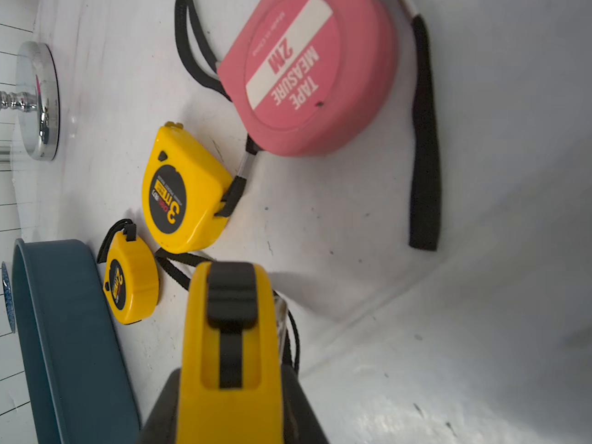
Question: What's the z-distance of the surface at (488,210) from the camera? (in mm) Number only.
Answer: 101

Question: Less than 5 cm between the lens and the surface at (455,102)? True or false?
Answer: false

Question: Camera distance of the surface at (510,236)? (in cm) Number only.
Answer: 9.9

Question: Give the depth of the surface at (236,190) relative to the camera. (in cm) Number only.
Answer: 14.2

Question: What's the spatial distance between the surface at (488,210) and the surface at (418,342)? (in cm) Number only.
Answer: 4.6

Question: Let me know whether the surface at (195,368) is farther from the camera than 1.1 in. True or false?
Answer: true

